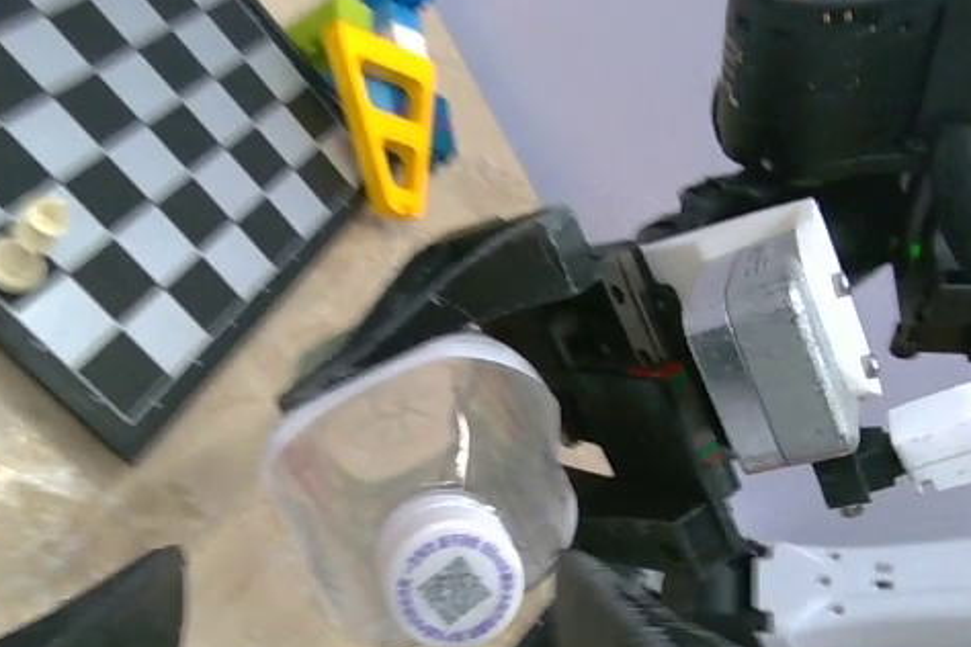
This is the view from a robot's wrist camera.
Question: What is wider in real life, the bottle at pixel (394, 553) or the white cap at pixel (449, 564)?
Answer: the bottle

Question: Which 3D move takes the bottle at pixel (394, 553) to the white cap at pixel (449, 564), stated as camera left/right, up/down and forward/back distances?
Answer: 11 millimetres to the right; 2 millimetres down; 1 millimetre back

